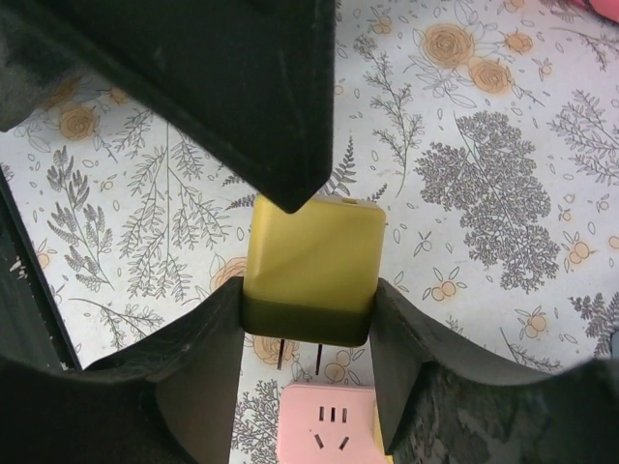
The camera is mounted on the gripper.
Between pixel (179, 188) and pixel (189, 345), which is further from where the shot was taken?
pixel (179, 188)
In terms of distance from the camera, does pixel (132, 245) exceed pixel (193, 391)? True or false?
true
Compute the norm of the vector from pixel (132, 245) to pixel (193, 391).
22.8 centimetres
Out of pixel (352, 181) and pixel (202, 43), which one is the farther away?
pixel (352, 181)
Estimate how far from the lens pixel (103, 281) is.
27.7 centimetres
